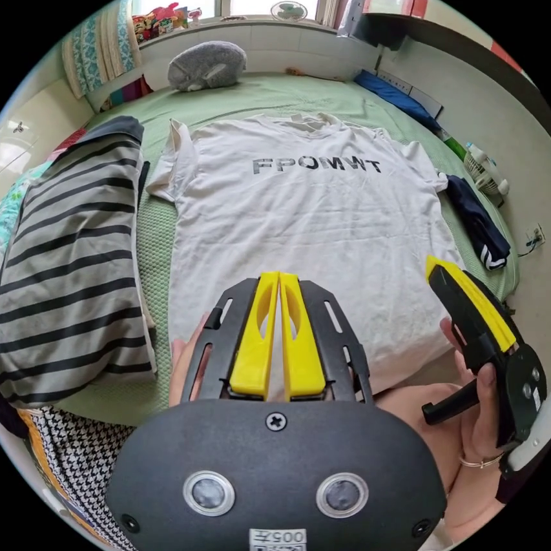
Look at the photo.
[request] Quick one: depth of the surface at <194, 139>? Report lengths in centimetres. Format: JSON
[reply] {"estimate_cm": 38.3}
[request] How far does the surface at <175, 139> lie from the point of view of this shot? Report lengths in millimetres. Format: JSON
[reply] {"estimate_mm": 331}
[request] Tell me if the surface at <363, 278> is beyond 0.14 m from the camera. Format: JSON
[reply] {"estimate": true}
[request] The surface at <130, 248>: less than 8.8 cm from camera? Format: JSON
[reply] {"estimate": false}
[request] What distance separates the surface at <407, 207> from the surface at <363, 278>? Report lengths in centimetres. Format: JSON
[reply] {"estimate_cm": 22.9}
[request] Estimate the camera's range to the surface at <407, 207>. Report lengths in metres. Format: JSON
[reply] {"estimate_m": 0.326}
